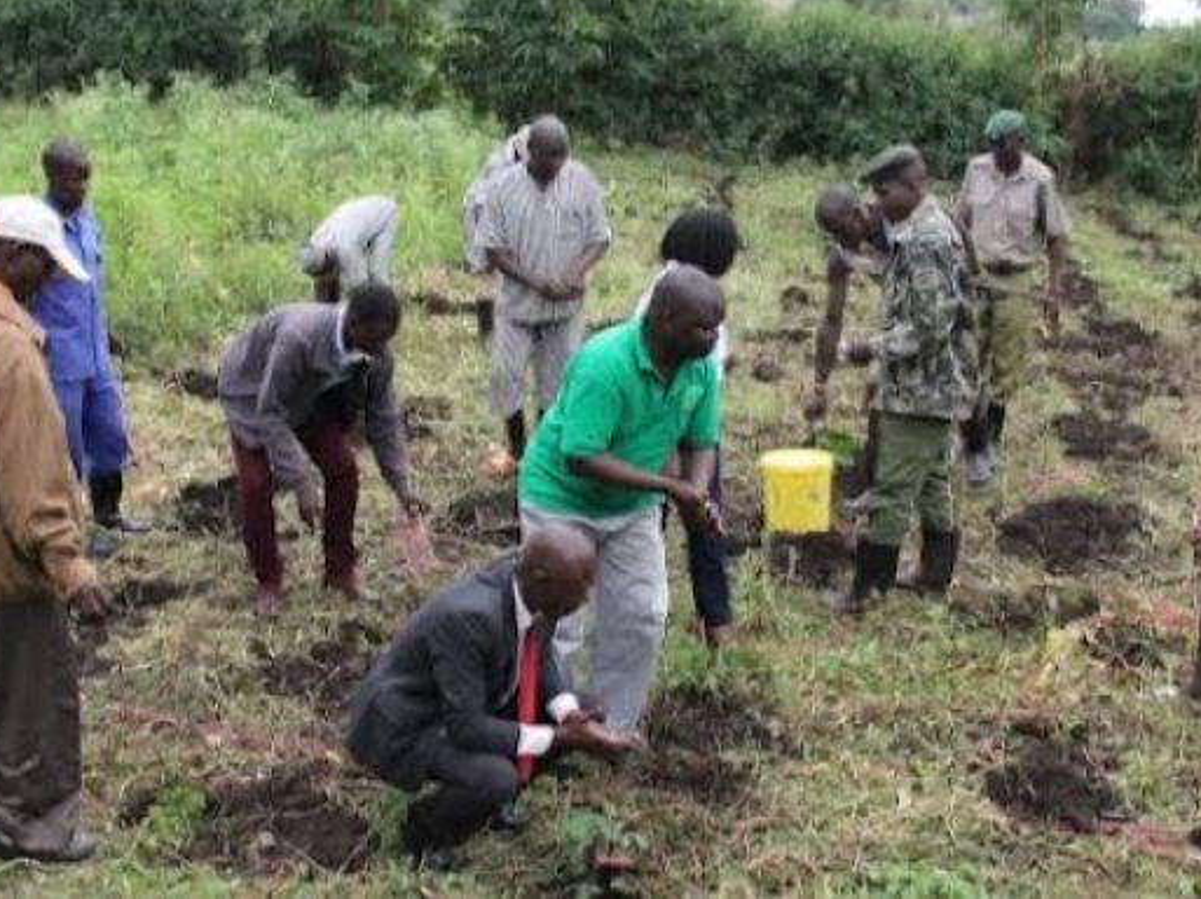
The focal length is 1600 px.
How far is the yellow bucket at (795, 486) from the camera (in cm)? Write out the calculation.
Opposite edges: (795, 447), (795, 535)
True size ≈ 32.1 cm
Size in pixels = 535 - 447 = 88 px
Distance = focal length × true size / size in pixels = 1600 × 32.1 / 88 = 583.6 cm
